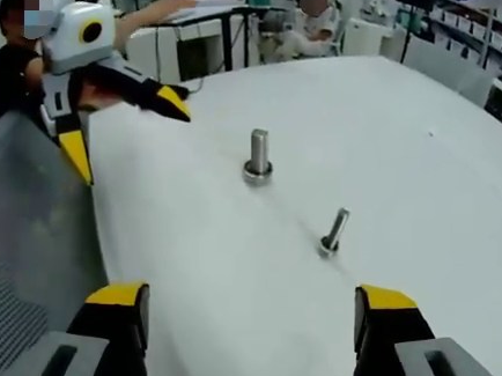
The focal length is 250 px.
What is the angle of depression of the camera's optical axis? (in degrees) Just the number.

45

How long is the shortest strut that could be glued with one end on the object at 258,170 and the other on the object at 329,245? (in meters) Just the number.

0.101

